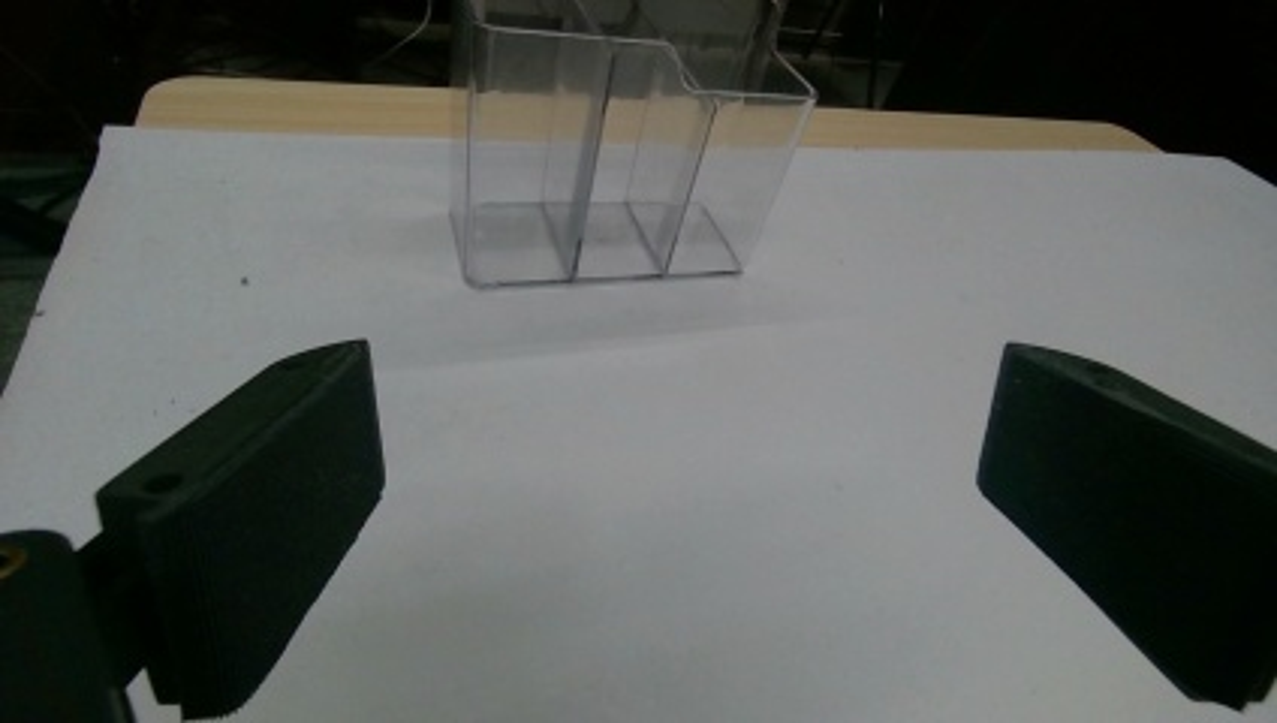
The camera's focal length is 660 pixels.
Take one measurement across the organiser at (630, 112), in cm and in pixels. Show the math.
Physical size ≈ 12.5 cm
Edge pixels: (459, 143), (796, 143)
Apparent size = 796 − 459 = 337 px
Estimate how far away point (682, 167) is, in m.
0.24
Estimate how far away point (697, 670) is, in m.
0.17
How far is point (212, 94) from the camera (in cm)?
35.4
